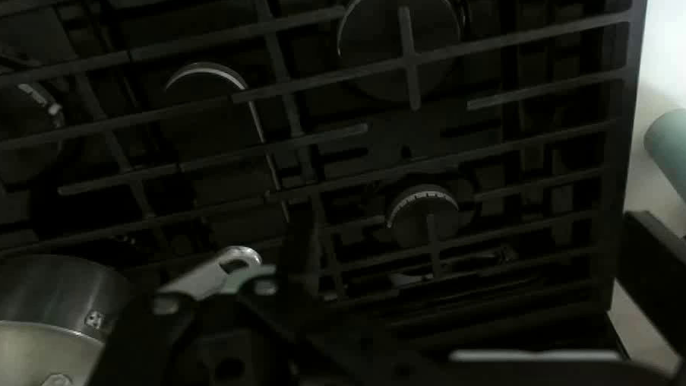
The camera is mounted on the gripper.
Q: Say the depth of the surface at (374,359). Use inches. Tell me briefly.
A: Somewhere near 3.5 in.
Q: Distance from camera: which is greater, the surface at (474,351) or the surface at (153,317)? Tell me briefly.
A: The surface at (474,351), it's more distant.
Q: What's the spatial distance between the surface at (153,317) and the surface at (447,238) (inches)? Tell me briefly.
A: Around 18.2 in.
